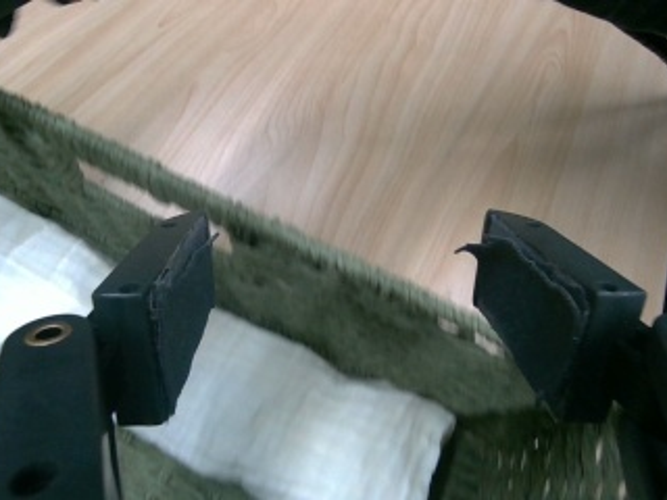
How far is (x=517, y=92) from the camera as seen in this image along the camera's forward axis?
372 millimetres

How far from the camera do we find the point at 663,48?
0.36 metres

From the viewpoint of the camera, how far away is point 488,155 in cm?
33.6

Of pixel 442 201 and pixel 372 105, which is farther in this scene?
pixel 372 105

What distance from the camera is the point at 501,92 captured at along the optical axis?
370mm

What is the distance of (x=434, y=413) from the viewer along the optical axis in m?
0.21

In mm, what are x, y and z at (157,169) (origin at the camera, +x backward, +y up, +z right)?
(-156, 28, -62)

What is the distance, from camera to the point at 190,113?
0.32 m

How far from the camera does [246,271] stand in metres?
0.19

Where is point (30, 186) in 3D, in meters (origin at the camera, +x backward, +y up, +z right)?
(-0.225, 0.033, -0.156)

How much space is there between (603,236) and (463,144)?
0.11 m

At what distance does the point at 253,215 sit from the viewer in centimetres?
15.5

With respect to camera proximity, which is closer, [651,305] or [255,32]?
[651,305]

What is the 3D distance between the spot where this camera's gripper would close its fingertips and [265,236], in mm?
53

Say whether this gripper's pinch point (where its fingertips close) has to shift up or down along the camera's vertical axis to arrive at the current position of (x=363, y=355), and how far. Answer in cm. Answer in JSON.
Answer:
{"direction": "down", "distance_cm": 4.5}

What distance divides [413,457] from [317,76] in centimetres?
28.0

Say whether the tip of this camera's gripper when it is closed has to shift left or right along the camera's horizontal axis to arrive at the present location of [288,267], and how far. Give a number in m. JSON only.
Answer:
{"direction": "left", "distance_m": 0.022}

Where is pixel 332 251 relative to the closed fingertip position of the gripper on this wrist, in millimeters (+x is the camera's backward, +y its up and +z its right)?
(-40, 2, -6)

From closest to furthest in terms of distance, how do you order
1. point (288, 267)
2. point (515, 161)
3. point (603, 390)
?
point (603, 390) → point (288, 267) → point (515, 161)

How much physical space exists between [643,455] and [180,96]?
0.34m

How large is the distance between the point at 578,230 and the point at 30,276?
33.6 centimetres

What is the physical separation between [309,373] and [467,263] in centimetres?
12.9

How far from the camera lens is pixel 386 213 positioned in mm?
302

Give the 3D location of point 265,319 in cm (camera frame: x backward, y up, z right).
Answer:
(-22.1, -3.4, -3.3)

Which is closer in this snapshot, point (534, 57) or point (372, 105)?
point (372, 105)

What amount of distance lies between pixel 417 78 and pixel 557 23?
165 mm

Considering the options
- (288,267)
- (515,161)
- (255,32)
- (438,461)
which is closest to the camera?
(288,267)
